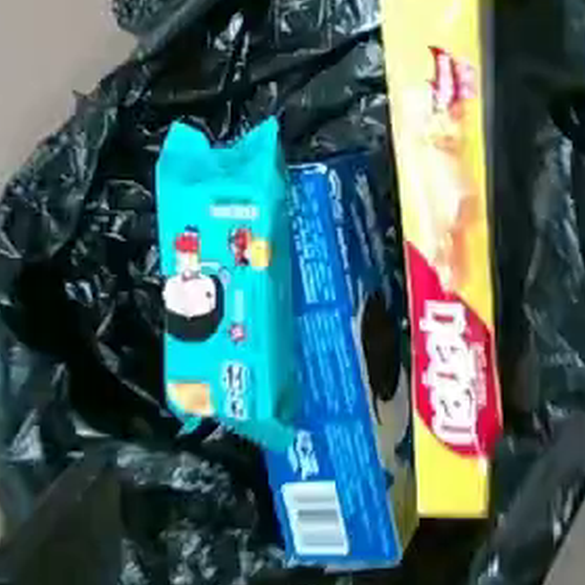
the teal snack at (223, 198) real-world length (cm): 11.0
